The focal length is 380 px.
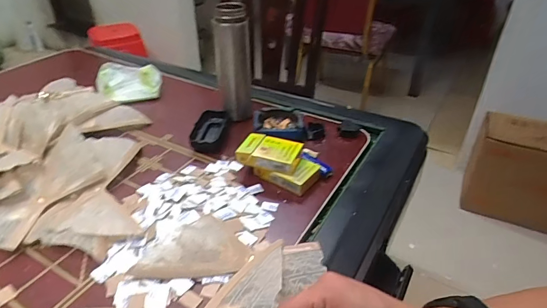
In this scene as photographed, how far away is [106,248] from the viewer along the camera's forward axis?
0.466 metres

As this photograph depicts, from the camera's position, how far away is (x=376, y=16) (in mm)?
1955

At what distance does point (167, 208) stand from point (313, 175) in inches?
8.33

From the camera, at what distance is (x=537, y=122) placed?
152.8 centimetres

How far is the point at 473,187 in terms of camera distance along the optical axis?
4.457ft

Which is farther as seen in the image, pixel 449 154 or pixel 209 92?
pixel 449 154

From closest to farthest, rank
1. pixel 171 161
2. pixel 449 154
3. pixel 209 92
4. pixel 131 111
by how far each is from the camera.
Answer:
pixel 171 161 → pixel 131 111 → pixel 209 92 → pixel 449 154

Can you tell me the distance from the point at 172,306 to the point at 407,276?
1.076ft

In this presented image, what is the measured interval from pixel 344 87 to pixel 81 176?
7.524 feet

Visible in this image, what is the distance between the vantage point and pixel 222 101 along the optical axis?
2.636 feet

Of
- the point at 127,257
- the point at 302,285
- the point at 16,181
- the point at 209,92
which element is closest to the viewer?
the point at 302,285

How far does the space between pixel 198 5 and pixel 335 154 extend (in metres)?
2.381

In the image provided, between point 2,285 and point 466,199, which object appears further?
point 466,199

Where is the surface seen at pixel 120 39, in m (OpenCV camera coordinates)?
(-0.864, -0.650, 2.137)

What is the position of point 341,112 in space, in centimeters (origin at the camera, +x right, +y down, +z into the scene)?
(13.7, -8.3, 75.5)

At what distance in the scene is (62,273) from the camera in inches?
17.39

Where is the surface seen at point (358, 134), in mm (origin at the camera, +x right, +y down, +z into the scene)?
(155, -36, 686)

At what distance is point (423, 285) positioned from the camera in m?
1.318

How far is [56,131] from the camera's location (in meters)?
0.599

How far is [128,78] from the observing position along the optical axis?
2.620ft

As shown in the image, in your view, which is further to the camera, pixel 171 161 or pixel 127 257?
pixel 171 161

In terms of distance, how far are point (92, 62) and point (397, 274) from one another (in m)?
0.925

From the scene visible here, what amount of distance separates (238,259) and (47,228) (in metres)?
0.244
